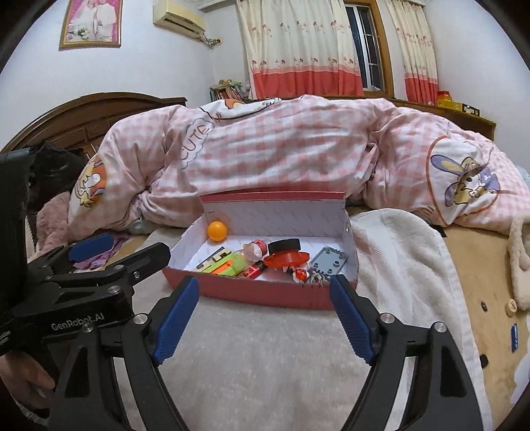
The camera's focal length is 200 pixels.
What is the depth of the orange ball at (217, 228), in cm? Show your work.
Real span ~ 4.0 cm
Endpoints: (217, 220), (217, 241)
Span in the image = 241 - 220 = 21 px
Depth = focal length * real span / span in the image = 200 * 4.0 / 21 = 38.1 cm
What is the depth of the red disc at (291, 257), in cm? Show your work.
Real span ~ 6.9 cm
Endpoints: (263, 260), (310, 256)
Span in the image = sqrt((310 - 263)**2 + (260 - 256)**2) = 47 px
Depth = focal length * real span / span in the image = 200 * 6.9 / 47 = 29.4 cm
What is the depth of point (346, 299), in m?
0.09
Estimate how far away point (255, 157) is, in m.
0.36
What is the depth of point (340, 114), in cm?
33.8
